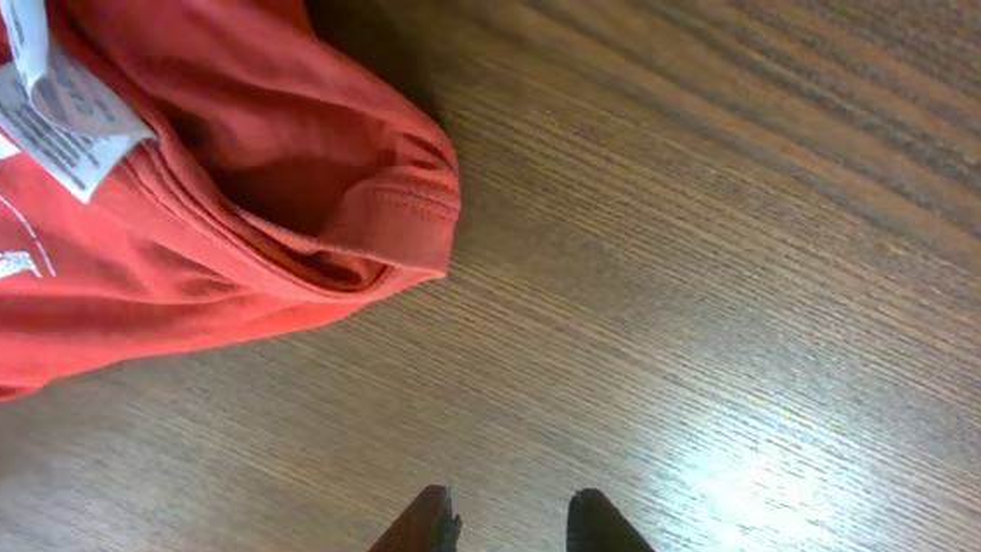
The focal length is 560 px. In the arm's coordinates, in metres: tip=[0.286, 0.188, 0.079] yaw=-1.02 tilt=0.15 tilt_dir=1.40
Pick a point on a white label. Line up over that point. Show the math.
White label: pixel (76, 156)
Where the gripper would land: (541, 327)
Error right in the picture: about -0.105 m
Error up in the picture: about 0.055 m
Picture right, in the arm's axes = (cos(yaw), sin(yaw)) = (cos(-1.02), sin(-1.02)) = (0.523, -0.852)
Picture up, in the arm's axes = (-sin(yaw), cos(yaw)) = (0.852, 0.523)
Move = error right * picture right + error up * picture up = -0.105 * (0.523, -0.852) + 0.055 * (0.852, 0.523) = (-0.008, 0.118) m
New position = tip + move = (0.286, 0.188) + (-0.008, 0.118) = (0.278, 0.306) m
Length of the move = sqrt((-0.008)^2 + 0.118^2) = 0.118 m
Already lined up (within 0.02 m)? 0.118 >= 0.02, so no
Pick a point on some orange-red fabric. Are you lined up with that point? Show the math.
Orange-red fabric: pixel (269, 217)
Where the gripper would land: (541, 327)
Error right in the picture: about -0.070 m
Error up in the picture: about 0.039 m
Picture right, in the arm's axes = (cos(yaw), sin(yaw)) = (cos(-1.02), sin(-1.02)) = (0.523, -0.852)
Picture up, in the arm's axes = (-sin(yaw), cos(yaw)) = (0.852, 0.523)
Move = error right * picture right + error up * picture up = -0.070 * (0.523, -0.852) + 0.039 * (0.852, 0.523) = (-0.003, 0.080) m
New position = tip + move = (0.286, 0.188) + (-0.003, 0.080) = (0.283, 0.268) m
Length of the move = sqrt((-0.003)^2 + 0.080^2) = 0.080 m
Lined up (within 0.02 m)? 0.080 >= 0.02, so no
